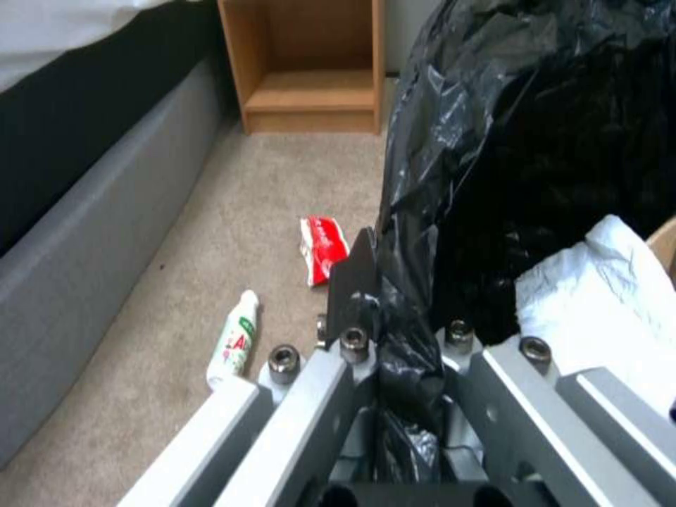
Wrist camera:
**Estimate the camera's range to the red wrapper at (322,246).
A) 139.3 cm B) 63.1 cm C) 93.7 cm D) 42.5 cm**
B

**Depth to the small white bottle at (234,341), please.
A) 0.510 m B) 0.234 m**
A

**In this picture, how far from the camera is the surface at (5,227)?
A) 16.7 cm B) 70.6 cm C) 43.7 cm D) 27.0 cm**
C

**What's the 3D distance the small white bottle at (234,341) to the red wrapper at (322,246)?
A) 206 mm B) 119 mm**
A

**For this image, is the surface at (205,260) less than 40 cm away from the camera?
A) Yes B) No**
B

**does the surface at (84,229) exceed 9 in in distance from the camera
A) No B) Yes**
B

